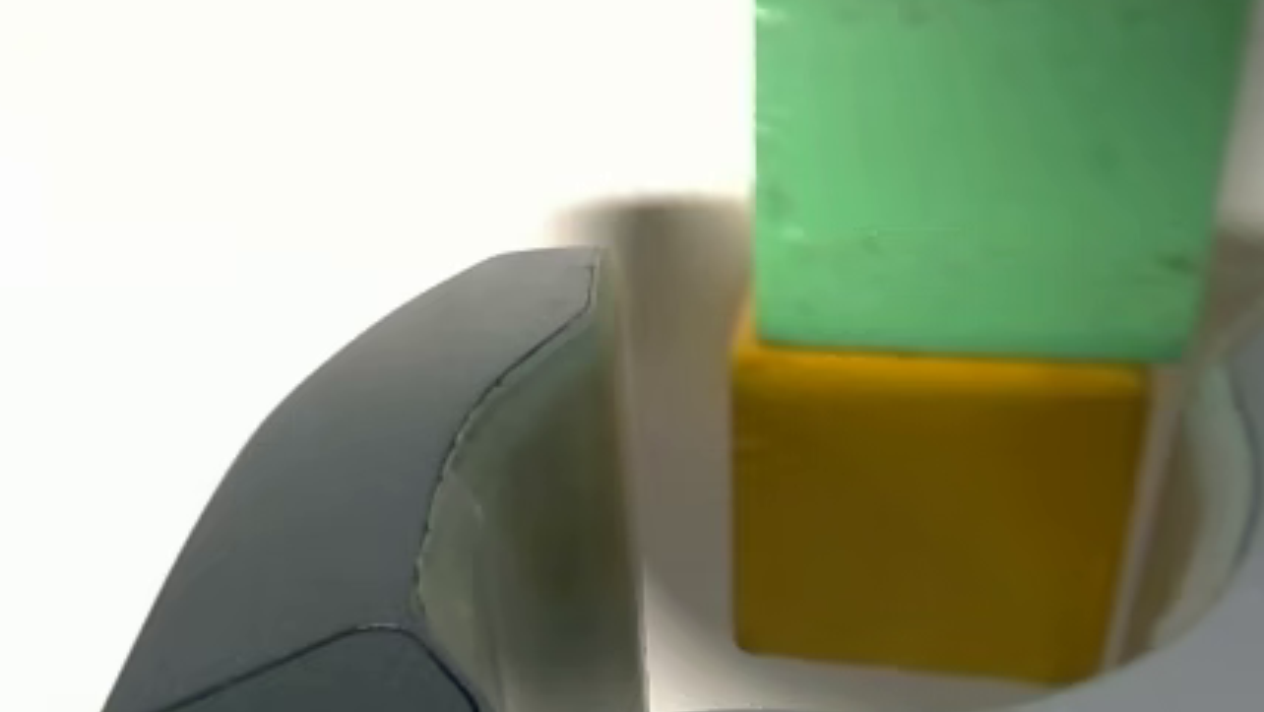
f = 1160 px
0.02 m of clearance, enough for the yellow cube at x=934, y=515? no
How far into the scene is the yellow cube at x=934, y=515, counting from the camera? 0.118 m
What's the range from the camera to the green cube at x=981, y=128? 0.104 m
